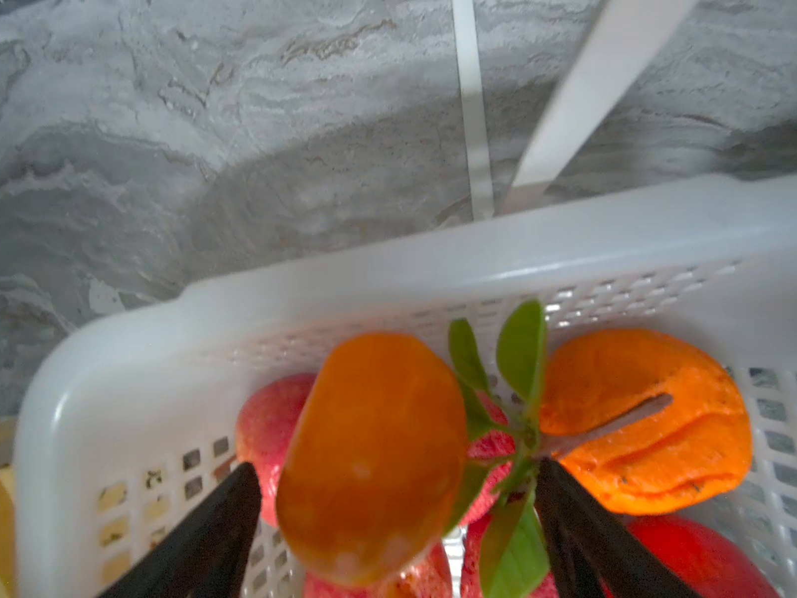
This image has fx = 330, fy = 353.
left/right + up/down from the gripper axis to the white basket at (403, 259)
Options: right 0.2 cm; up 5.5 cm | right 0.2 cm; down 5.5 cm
right 0.2 cm; up 5.5 cm
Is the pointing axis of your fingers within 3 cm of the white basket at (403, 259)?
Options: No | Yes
No
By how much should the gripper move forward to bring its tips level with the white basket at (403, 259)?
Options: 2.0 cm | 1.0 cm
2.0 cm
